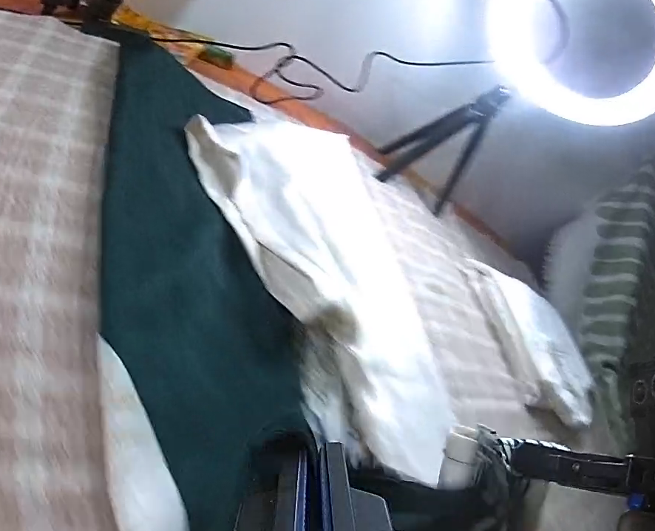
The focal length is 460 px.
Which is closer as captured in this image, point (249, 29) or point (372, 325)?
point (372, 325)

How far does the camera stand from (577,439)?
491 mm

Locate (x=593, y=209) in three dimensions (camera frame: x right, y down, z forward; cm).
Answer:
(54.7, -13.6, 82.7)

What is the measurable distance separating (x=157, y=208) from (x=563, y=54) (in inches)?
18.88

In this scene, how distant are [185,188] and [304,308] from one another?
0.104m

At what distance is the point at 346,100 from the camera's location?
543 mm

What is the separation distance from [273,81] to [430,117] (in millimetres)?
218

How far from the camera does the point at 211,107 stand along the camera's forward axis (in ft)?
1.127

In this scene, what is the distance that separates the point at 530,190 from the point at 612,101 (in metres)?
0.333

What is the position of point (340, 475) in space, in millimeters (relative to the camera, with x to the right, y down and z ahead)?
(3, 49, 98)

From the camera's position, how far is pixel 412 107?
0.572 meters

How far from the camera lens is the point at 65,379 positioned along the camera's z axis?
14.7 centimetres

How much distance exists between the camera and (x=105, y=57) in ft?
1.012

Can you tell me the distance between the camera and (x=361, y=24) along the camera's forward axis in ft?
1.522

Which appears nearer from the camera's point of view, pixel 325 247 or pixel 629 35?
pixel 325 247

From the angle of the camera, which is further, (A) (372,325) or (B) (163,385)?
(A) (372,325)

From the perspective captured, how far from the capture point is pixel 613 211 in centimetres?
80.0

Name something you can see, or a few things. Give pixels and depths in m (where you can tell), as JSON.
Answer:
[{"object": "striped pillow", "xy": [617, 268], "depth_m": 0.785}, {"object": "lit ring light", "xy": [591, 28]}]
